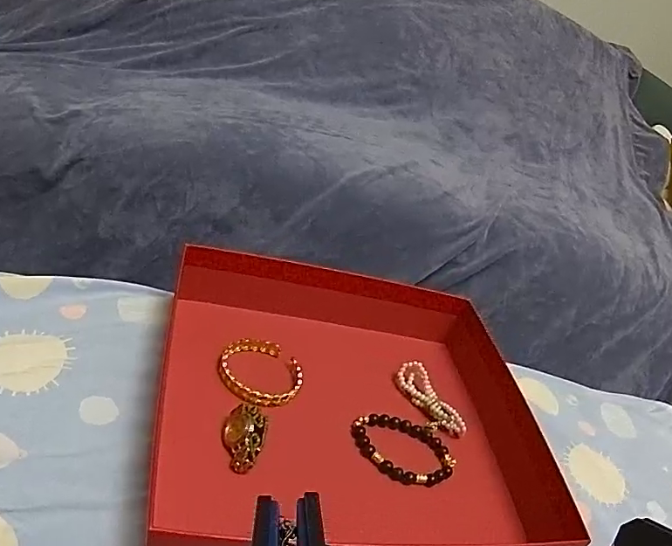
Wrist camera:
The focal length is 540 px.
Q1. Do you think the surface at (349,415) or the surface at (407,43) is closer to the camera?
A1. surface at (349,415)

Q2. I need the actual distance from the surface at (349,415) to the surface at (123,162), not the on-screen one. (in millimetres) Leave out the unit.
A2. 569

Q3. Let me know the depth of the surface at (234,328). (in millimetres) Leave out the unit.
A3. 397

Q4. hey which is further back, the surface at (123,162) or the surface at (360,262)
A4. surface at (360,262)

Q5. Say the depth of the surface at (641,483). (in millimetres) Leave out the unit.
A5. 406

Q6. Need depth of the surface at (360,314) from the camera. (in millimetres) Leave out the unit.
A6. 443

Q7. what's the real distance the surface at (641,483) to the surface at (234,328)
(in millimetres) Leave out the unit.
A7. 381

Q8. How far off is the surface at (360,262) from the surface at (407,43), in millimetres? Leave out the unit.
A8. 628

